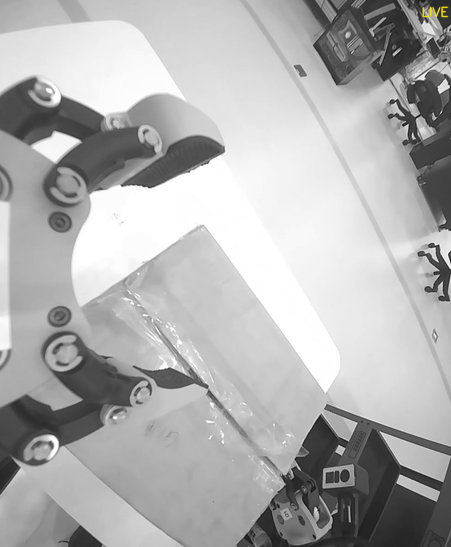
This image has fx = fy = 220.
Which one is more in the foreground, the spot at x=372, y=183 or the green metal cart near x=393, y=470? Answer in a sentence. In this photo, of the spot at x=372, y=183 and the green metal cart near x=393, y=470, the one closer to the camera is the green metal cart near x=393, y=470.
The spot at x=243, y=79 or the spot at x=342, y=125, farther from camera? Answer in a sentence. Looking at the spot at x=243, y=79 and the spot at x=342, y=125, the one further back is the spot at x=342, y=125.
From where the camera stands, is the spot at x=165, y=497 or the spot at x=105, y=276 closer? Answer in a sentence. When the spot at x=165, y=497 and the spot at x=105, y=276 are compared by distance to the camera, the closer is the spot at x=165, y=497.
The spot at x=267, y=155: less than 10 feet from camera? yes
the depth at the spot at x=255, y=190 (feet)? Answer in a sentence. The scene depth at the spot at x=255, y=190 is 4.5 feet.
